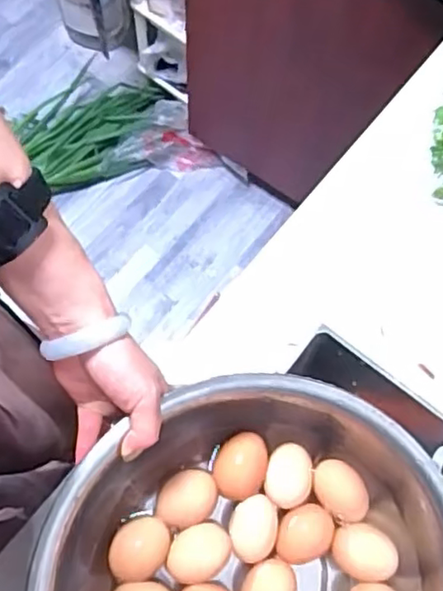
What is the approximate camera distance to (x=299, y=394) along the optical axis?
18.69 inches

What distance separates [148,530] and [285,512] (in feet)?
0.389

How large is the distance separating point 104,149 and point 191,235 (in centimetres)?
28.3

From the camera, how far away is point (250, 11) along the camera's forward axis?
1063 mm

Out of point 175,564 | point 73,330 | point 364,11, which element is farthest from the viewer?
point 364,11

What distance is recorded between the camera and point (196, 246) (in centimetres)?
141.7

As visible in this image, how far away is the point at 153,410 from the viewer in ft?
1.400

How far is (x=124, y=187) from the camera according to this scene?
1469mm

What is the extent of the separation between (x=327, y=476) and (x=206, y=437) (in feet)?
0.362

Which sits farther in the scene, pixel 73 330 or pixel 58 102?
pixel 58 102

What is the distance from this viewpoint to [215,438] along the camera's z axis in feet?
1.749

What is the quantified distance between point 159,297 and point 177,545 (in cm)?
93.0

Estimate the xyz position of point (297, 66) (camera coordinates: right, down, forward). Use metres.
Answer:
(0.134, -0.402, 1.119)

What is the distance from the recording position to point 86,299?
415mm

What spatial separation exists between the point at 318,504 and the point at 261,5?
82.5 centimetres

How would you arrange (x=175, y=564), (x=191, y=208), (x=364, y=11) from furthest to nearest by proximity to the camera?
(x=191, y=208)
(x=364, y=11)
(x=175, y=564)

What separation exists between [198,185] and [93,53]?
17.04 inches

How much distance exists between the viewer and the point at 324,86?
3.632ft

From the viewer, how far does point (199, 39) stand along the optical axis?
121.6 centimetres

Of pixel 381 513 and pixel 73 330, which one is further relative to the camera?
pixel 381 513

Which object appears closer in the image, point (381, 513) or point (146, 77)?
point (381, 513)

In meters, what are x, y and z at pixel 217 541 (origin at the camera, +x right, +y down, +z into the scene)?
(-0.004, 0.206, 0.497)

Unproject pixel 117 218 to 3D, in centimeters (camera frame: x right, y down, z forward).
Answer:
(-24.8, -17.8, 147.7)
